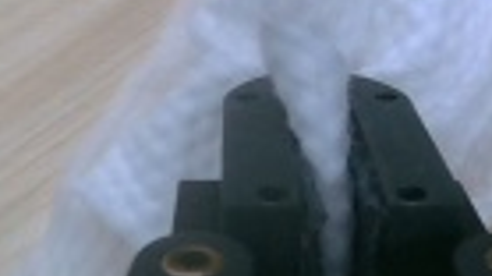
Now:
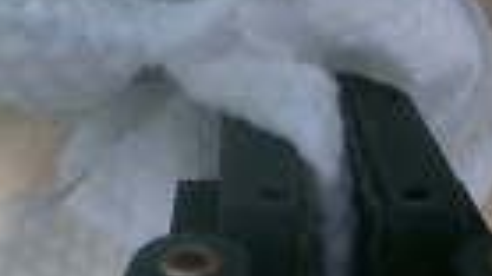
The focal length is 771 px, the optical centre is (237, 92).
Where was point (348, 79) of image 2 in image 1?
moved
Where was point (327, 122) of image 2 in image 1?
moved
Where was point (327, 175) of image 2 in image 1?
moved
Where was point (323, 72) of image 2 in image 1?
moved
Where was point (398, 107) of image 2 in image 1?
on the gripper
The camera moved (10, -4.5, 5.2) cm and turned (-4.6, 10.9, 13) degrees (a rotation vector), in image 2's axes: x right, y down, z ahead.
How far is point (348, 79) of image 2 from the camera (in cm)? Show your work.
Same point in image 1: it moved, so can't triangulate
Depth ≈ 8.6 cm
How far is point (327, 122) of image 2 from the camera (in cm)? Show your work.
Same point in image 1: it moved, so can't triangulate
Depth ≈ 8.0 cm
